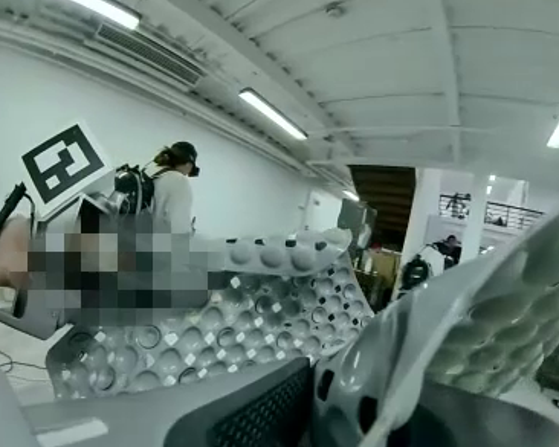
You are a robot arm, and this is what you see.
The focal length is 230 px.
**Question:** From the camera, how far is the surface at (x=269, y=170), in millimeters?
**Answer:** It's roughly 4252 millimeters from the lens.

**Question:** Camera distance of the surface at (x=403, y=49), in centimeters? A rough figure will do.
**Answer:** Estimated at 149 centimeters.

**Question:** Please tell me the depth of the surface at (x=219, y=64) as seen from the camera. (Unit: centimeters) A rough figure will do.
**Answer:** I'd estimate 245 centimeters.

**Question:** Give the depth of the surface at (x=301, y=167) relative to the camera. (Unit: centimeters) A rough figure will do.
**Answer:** About 441 centimeters from the camera.

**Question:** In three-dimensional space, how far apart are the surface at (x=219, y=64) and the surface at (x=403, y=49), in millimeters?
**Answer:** It comes to 1974 millimeters.

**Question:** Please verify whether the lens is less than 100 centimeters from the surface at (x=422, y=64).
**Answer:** No.

